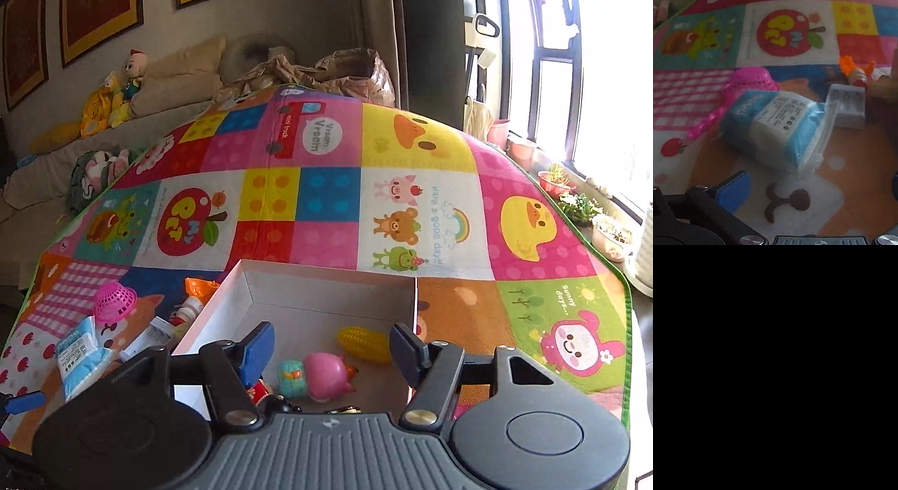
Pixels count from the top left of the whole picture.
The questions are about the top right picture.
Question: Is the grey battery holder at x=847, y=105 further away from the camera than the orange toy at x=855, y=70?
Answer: no

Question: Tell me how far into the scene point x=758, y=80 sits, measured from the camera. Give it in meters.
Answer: Approximately 0.312 meters.

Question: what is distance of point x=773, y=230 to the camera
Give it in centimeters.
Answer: 15.9 centimeters.

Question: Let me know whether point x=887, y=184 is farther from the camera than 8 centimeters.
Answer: yes

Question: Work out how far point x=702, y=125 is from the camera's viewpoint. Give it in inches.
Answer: The depth is 10.6 inches.

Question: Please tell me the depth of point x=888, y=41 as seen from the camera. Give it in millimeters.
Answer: Roughly 445 millimeters from the viewpoint.

